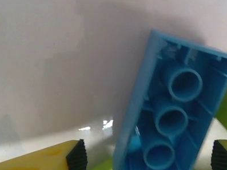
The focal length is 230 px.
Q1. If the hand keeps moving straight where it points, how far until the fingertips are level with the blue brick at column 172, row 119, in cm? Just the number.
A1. 0.5

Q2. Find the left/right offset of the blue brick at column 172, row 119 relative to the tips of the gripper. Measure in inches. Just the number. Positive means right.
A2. 0.4

